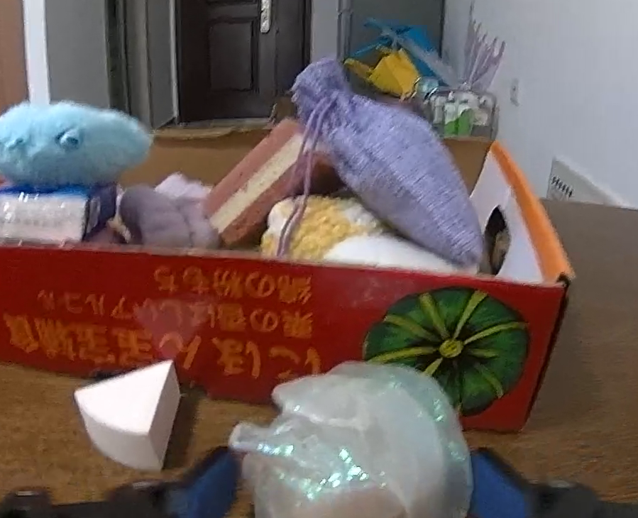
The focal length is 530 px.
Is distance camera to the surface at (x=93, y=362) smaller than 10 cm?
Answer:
No
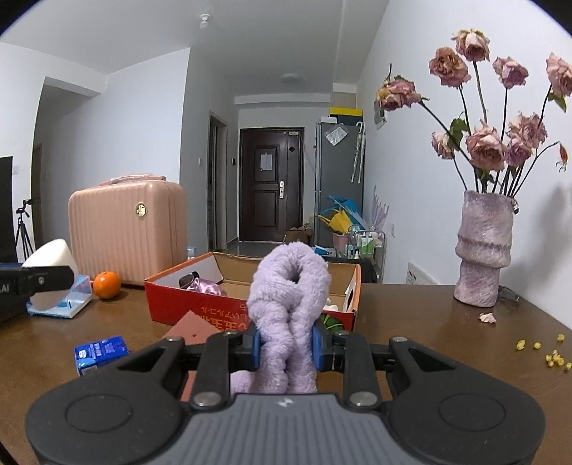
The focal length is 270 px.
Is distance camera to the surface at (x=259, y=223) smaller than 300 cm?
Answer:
No
